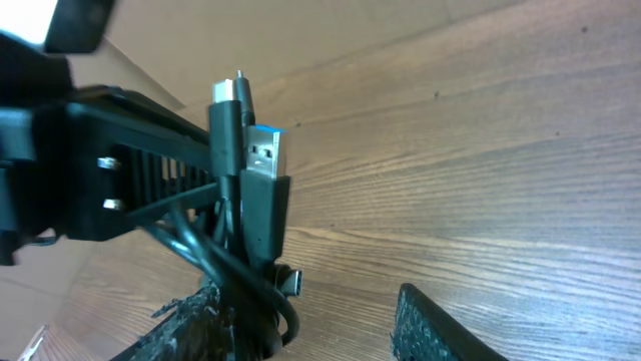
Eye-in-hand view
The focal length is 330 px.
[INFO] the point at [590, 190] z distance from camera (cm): 30.9
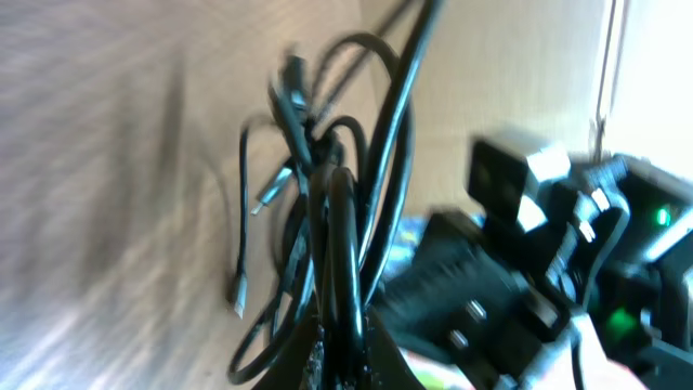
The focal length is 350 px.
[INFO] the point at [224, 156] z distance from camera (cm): 25.8
